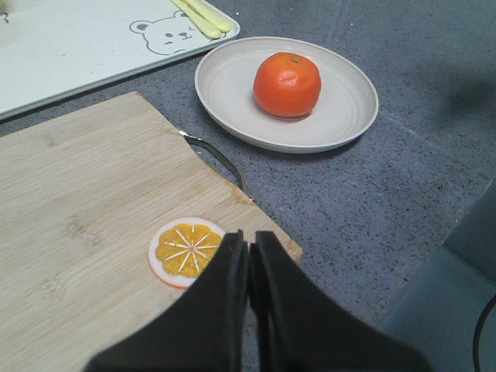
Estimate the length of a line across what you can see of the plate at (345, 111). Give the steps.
True span ≈ 19.6 cm
Opposite edges: (194, 77), (376, 113)
Apparent span = √((376 − 194)² + (113 − 77)²) = 186 px
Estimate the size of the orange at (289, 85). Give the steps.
True span ≈ 6.8 cm
Opposite edges: (256, 74), (318, 95)
Apparent span = √((318 − 256)² + (95 − 74)²) = 65 px
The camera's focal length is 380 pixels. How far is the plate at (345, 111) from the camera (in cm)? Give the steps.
Distance = focal length × true span ÷ apparent span = 380 × 19.6 ÷ 186 = 40.0 cm
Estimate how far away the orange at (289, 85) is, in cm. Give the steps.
Distance = focal length × true span ÷ apparent span = 380 × 6.8 ÷ 65 = 39.8 cm
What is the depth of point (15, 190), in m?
0.293
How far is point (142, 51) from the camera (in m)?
0.471
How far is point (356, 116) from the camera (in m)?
0.424
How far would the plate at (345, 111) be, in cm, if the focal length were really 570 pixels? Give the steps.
Distance = focal length × true span ÷ apparent span = 570 × 19.6 ÷ 186 = 60.1 cm
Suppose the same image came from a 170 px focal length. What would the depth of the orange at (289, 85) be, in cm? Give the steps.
Distance = focal length × true span ÷ apparent span = 170 × 6.8 ÷ 65 = 17.8 cm
